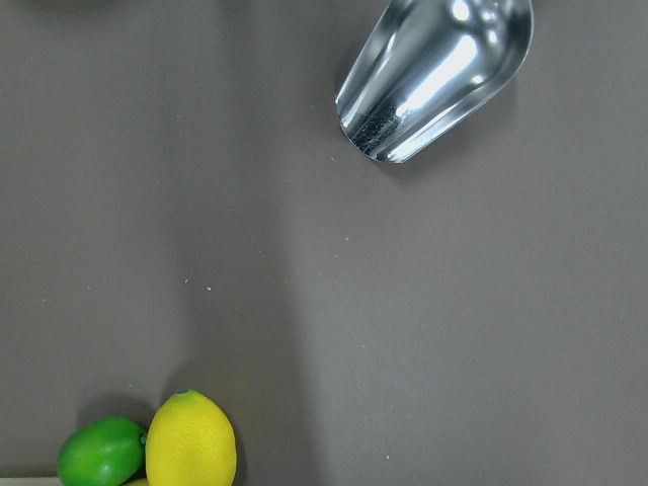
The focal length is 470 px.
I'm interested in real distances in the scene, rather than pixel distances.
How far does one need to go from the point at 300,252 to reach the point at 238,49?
0.538 feet

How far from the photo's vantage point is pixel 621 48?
34.2 centimetres

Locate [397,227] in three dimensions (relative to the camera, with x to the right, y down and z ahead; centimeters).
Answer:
(5.6, -1.1, 36.4)

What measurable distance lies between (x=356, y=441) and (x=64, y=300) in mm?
267

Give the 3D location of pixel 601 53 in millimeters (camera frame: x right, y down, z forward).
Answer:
(203, -139, 343)

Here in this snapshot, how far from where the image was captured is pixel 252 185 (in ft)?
1.21

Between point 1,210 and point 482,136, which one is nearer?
point 482,136

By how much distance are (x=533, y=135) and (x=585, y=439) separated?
0.24 metres

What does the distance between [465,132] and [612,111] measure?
0.11 meters

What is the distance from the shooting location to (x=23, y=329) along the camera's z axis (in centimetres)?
39.1

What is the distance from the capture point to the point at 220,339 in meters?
0.38

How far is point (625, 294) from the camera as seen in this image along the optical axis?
35.7cm

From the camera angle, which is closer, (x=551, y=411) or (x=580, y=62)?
(x=580, y=62)

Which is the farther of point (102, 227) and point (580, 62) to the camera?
point (102, 227)

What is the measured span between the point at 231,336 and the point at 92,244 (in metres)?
0.14

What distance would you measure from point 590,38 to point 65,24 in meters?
0.40

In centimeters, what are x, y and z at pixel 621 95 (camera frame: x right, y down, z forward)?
(21.9, -10.8, 34.5)

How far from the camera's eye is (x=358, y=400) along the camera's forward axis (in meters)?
0.38

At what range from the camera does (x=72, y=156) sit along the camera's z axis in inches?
14.80

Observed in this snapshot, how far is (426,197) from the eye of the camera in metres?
0.36

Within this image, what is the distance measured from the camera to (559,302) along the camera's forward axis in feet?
1.18
